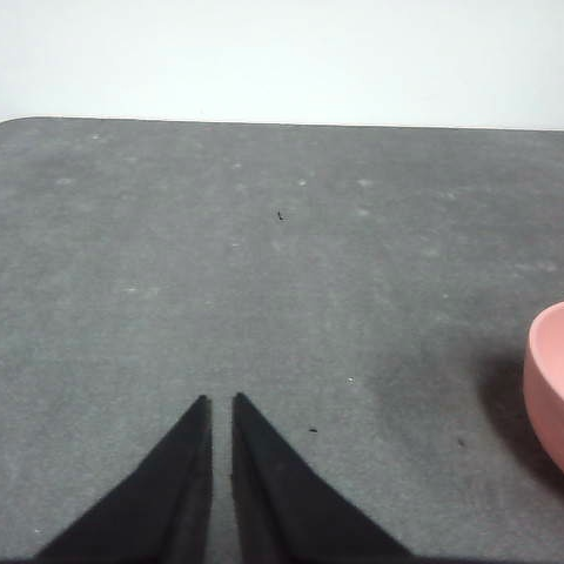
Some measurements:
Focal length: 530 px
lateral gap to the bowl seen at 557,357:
169 millimetres to the right.
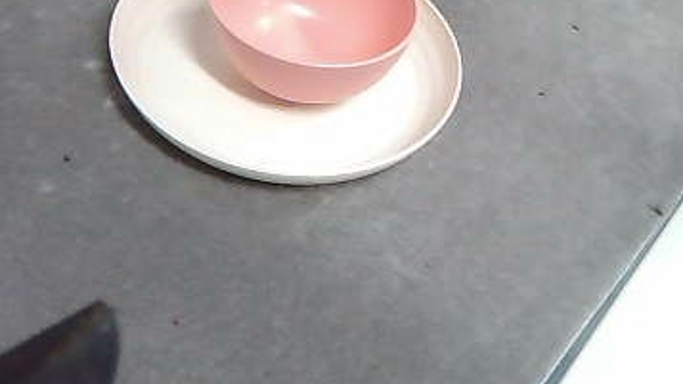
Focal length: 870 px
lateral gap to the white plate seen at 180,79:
151 millimetres to the left.
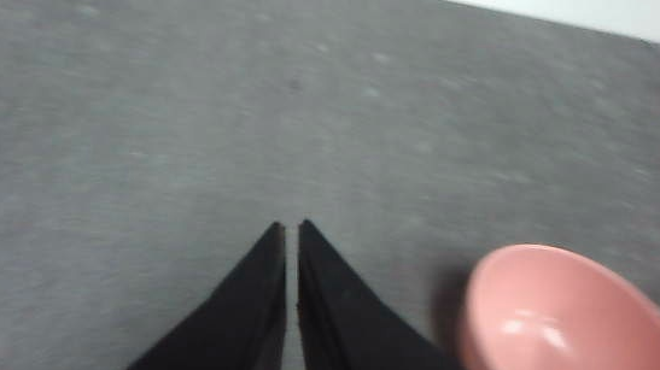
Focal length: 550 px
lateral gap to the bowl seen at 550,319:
157 millimetres to the right.
